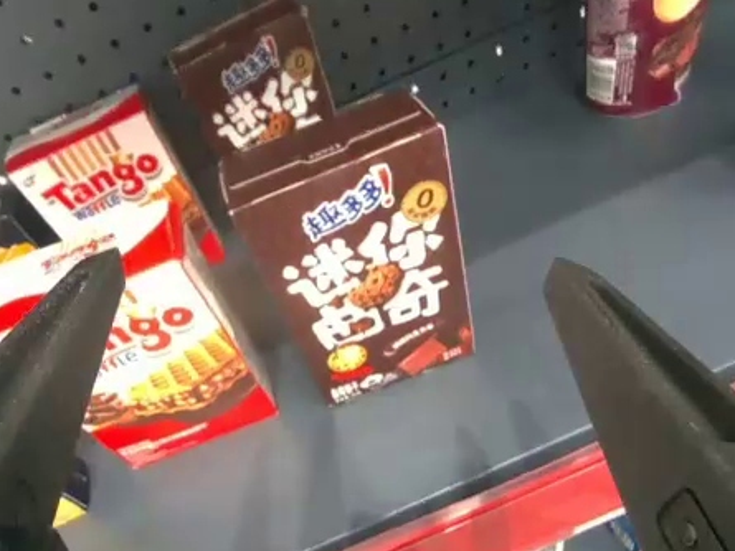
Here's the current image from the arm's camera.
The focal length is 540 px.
Does the brown box seen at (341, 200) measure wider than 0.07 meters across?
Answer:
Yes
How much distance separates the camera from the red edge strip seen at (527, 513) (m)? Reply in plain English.
Answer:
The red edge strip seen at (527, 513) sits about 0.263 meters away.
I want to know how far the brown box seen at (341, 200) is from the camera. Answer in m. Reply in plain English.
Answer:
Around 0.218 meters.
